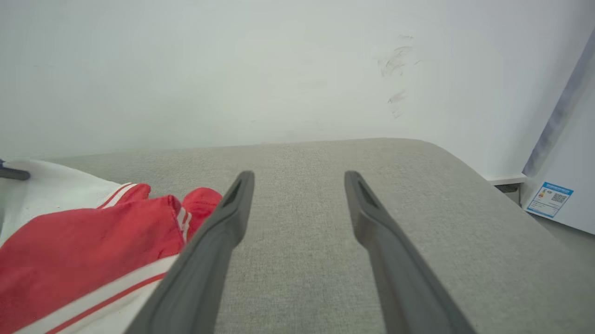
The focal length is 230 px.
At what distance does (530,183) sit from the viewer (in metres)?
0.717

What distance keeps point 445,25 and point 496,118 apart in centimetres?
33.6

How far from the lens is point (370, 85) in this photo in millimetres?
576

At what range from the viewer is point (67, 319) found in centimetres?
13.2

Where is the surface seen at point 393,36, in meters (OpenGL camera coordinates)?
(0.228, 0.302, -0.523)

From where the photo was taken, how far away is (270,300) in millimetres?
180

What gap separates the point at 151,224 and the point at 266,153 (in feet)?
0.809

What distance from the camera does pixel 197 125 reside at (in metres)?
0.602

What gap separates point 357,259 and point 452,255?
9.4cm

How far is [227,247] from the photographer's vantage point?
0.077 m

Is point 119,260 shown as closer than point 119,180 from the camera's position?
Yes

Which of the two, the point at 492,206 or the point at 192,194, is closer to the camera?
the point at 192,194

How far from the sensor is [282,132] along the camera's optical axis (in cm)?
62.7

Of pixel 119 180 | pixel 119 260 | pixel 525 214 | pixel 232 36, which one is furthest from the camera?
pixel 232 36

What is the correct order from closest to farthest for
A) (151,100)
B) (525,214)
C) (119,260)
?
(119,260) < (525,214) < (151,100)

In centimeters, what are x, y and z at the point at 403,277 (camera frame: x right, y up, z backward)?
(3.0, -3.2, -6.2)

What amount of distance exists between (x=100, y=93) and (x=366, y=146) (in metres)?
0.643

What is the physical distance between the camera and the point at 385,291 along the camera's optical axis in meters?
0.065

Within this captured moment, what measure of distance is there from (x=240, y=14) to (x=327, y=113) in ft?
1.001

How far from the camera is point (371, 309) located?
174mm

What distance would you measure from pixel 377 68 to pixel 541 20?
428 mm

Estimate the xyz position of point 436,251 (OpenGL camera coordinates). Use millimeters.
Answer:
(137, -85, -217)

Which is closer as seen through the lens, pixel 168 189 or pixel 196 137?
pixel 168 189
